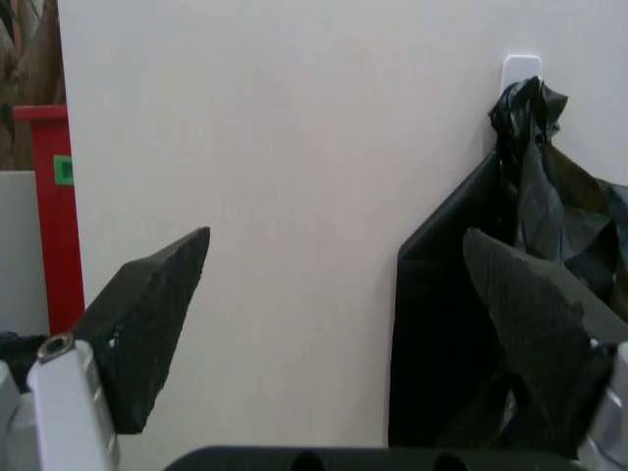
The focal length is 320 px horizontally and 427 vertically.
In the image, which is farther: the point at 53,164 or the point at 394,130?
the point at 53,164

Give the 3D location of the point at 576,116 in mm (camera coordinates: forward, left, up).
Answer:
(437, -367, 127)

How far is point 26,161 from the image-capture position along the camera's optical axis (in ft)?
2.422

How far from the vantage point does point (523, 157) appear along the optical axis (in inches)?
15.71

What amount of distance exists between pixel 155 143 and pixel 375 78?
0.978 feet

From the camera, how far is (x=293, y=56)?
1.353ft

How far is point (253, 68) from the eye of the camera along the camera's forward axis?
412mm

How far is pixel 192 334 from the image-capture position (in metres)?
0.463

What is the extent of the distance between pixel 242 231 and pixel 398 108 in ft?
0.807

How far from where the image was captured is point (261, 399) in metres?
0.485

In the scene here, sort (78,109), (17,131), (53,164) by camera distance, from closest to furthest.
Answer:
(78,109)
(53,164)
(17,131)

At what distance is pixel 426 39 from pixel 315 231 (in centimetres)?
23.9

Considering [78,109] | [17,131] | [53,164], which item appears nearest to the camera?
[78,109]

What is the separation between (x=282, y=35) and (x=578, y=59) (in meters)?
0.397

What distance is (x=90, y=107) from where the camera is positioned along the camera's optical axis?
0.410m

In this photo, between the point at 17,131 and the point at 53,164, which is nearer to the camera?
the point at 53,164

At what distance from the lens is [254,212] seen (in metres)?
0.440

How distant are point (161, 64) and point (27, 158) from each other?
0.576m

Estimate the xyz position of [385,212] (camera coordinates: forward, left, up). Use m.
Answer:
(0.446, -0.103, 0.027)

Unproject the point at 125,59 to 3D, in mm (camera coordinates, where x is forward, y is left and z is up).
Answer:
(403, 238, 171)

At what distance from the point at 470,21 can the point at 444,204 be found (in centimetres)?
18.1

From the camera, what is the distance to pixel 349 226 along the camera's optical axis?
44.7cm
